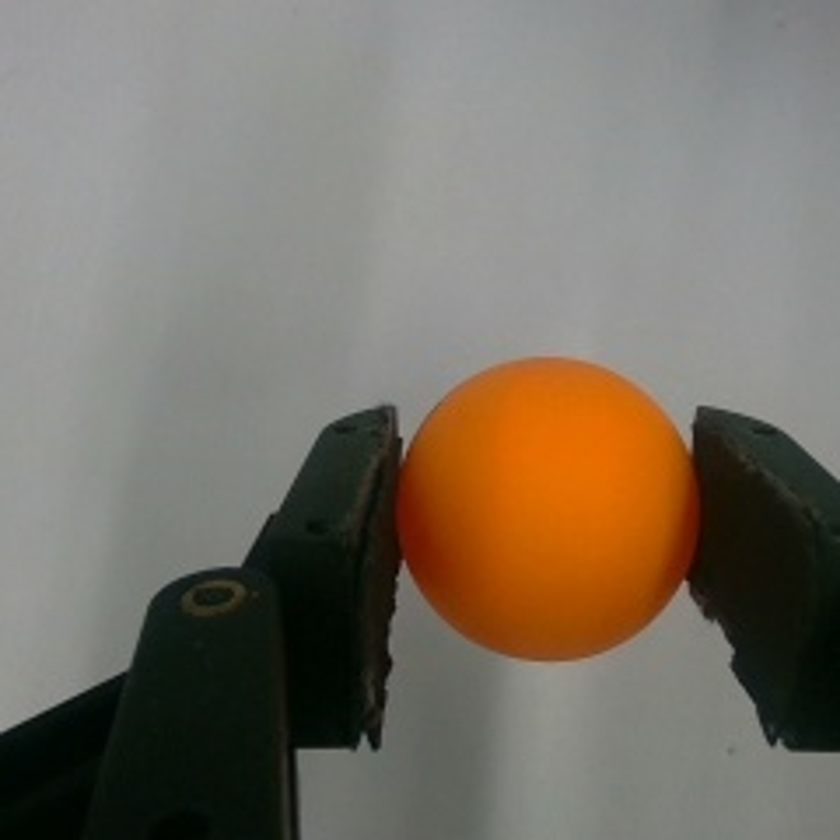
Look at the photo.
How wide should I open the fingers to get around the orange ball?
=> 3.3 cm
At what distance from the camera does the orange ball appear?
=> 7.7 cm
